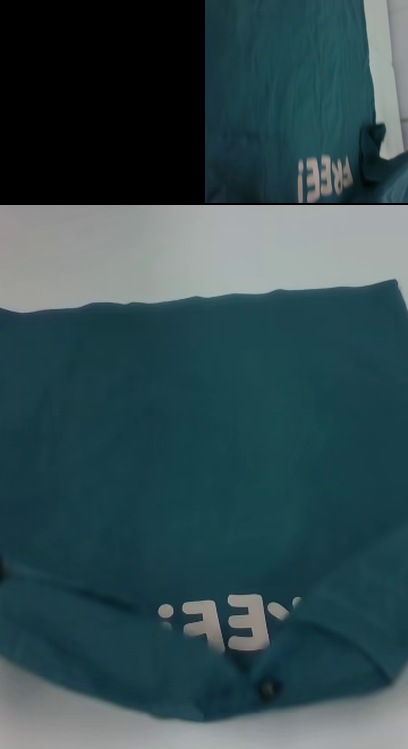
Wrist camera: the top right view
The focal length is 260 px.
**Question:** what is distance of the shirt at pixel (x=270, y=97) to the camera
**Answer:** 310 millimeters.

**Question:** what is distance of pixel (x=292, y=137) to the camera
**Answer:** 338 millimeters.

**Question:** what is distance of pixel (x=236, y=138) to the camera
**Answer:** 258 millimeters.

**Question:** what is distance of pixel (x=330, y=123) to the camera
**Answer:** 441 millimeters.

**Question:** what is distance of pixel (x=375, y=50) to the camera
**Answer:** 747 millimeters.

**Question:** what is distance of pixel (x=351, y=176) to the camera
**Answer:** 471 millimeters.

